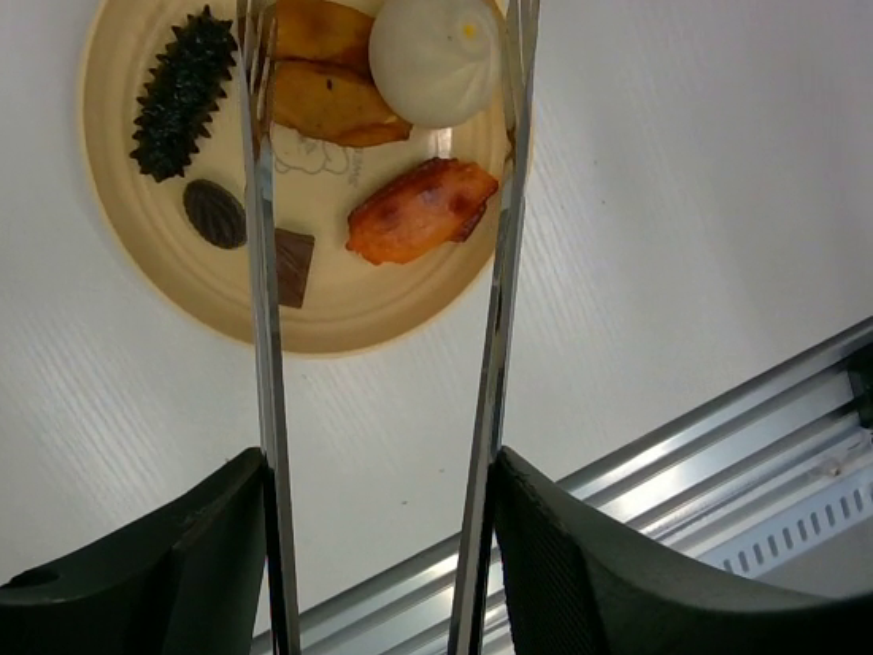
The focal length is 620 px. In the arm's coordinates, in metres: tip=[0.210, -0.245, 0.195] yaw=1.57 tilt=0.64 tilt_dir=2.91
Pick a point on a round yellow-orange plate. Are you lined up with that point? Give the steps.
Round yellow-orange plate: pixel (334, 325)
Going straight down, the gripper lands at: (326, 338)
Error right in the image ≈ 0.004 m
Error up in the image ≈ 0.006 m
Image right, in the arm's axes = (cos(yaw), sin(yaw)) = (cos(1.57), sin(1.57)) = (0.001, 1.000)
Image up, in the arm's axes = (-sin(yaw), cos(yaw)) = (-1.000, 0.001)
Move = error right × image right + error up × image up = 0.004 × (0.001, 1.000) + 0.006 × (-1.000, 0.001) = (-0.006, 0.004) m
Target = tip + move = (0.210, -0.245) + (-0.006, 0.004) = (0.204, -0.241) m
Distance to move = √((-0.006)² + 0.004²) = 0.007 m
Lined up (within 0.02 m)? 0.007 < 0.02, so yes
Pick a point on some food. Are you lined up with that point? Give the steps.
Food: pixel (421, 210)
Going straight down, the gripper lands at: (326, 338)
Error right in the image ≈ 0.045 m
Error up in the image ≈ 0.061 m
Image right, in the arm's axes = (cos(yaw), sin(yaw)) = (cos(1.57), sin(1.57)) = (0.001, 1.000)
Image up, in the arm's axes = (-sin(yaw), cos(yaw)) = (-1.000, 0.001)
Move = error right × image right + error up × image up = 0.045 × (0.001, 1.000) + 0.061 × (-1.000, 0.001) = (-0.061, 0.045) m
Target = tip + move = (0.210, -0.245) + (-0.061, 0.045) = (0.149, -0.200) m
Distance to move = √((-0.061)² + 0.045²) = 0.076 m
Lined up (within 0.02 m)? 0.076 ≥ 0.02, so no
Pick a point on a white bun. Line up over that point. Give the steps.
White bun: pixel (432, 56)
Going straight down, the gripper lands at: (326, 338)
Error right in the image ≈ 0.044 m
Error up in the image ≈ 0.121 m
Image right, in the arm's axes = (cos(yaw), sin(yaw)) = (cos(1.57), sin(1.57)) = (0.001, 1.000)
Image up, in the arm's axes = (-sin(yaw), cos(yaw)) = (-1.000, 0.001)
Move = error right × image right + error up × image up = 0.044 × (0.001, 1.000) + 0.121 × (-1.000, 0.001) = (-0.121, 0.044) m
Target = tip + move = (0.210, -0.245) + (-0.121, 0.044) = (0.089, -0.201) m
Distance to move = √((-0.121)² + 0.044²) = 0.129 m
Lined up already (within 0.02 m)? 0.129 ≥ 0.02, so no
